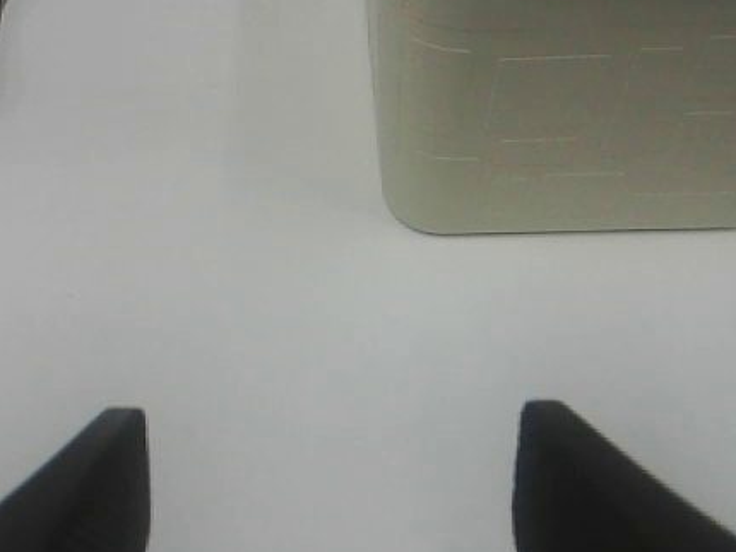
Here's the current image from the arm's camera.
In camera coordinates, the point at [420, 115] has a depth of 390 millimeters.
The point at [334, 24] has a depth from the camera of 564 millimeters.
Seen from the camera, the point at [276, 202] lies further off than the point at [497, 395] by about 67 millimeters.
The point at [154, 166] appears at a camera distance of 482 millimeters.
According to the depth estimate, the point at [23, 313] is 419 millimeters from the camera.
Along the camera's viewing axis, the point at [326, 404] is 395 millimeters out.
